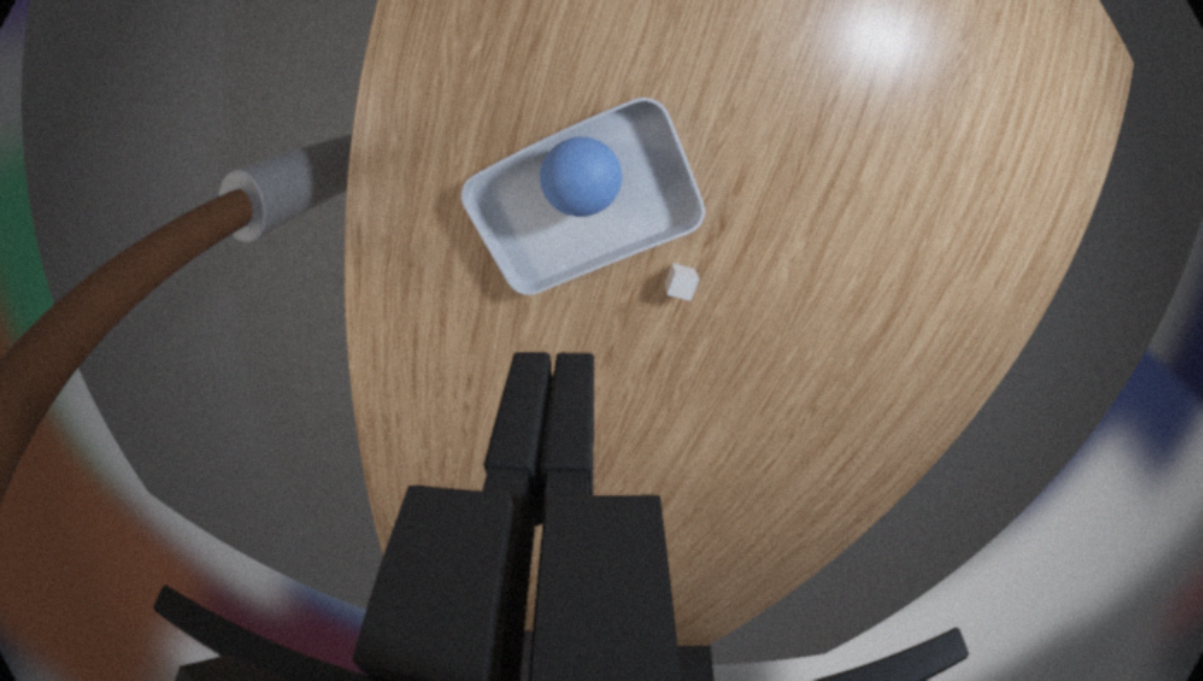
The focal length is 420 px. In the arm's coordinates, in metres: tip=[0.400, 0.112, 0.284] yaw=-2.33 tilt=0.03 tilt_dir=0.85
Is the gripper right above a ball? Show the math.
Ball: at (580, 176)
Where the gripper would land: (594, 186)
Gap right in the picture ≈ -0.010 m
Gap up in the picture ≈ 0.009 m
Picture right, in the arm's axes = (cos(yaw), sin(yaw)) = (cos(-2.33), sin(-2.33)) = (-0.688, -0.725)
Picture up, in the arm's axes = (-sin(yaw), cos(yaw)) = (0.725, -0.688)
Move = gap right × picture right + gap up × picture up = -0.010 × (-0.688, -0.725) + 0.009 × (0.725, -0.688) = (0.013, 0.001) m
New position = tip + move = (0.400, 0.112) + (0.013, 0.001) = (0.413, 0.113) m
Distance to move = √(0.013² + 0.001²) = 0.013 m
Lined up (within 0.02 m)? 0.013 < 0.02, so yes
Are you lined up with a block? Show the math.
Block: at (681, 281)
Where the gripper would land: (594, 186)
Gap right in the picture ≈ 0.080 m
Gap up in the picture ≈ -0.095 m
Picture right, in the arm's axes = (cos(yaw), sin(yaw)) = (cos(-2.33), sin(-2.33)) = (-0.688, -0.725)
Picture up, in the arm's axes = (-sin(yaw), cos(yaw)) = (0.725, -0.688)
Move = gap right × picture right + gap up × picture up = 0.080 × (-0.688, -0.725) + (-0.095) × (0.725, -0.688) = (-0.124, 0.007) m
New position = tip + move = (0.400, 0.112) + (-0.124, 0.007) = (0.276, 0.119) m
Distance to move = √((-0.124)² + 0.007²) = 0.124 m
Lined up (within 0.02 m)? 0.124 ≥ 0.02, so no
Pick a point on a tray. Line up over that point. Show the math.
Tray: at (602, 239)
Where the gripper would land: (594, 186)
Gap right in the picture ≈ 0.005 m
Gap up in the picture ≈ -0.064 m
Picture right, in the arm's axes = (cos(yaw), sin(yaw)) = (cos(-2.33), sin(-2.33)) = (-0.688, -0.725)
Picture up, in the arm's axes = (-sin(yaw), cos(yaw)) = (0.725, -0.688)
Move = gap right × picture right + gap up × picture up = 0.005 × (-0.688, -0.725) + (-0.064) × (0.725, -0.688) = (-0.050, 0.040) m
New position = tip + move = (0.400, 0.112) + (-0.050, 0.040) = (0.350, 0.152) m
Distance to move = √((-0.050)² + 0.040²) = 0.064 m
Lined up before moving (within 0.02 m)? 0.064 ≥ 0.02, so no
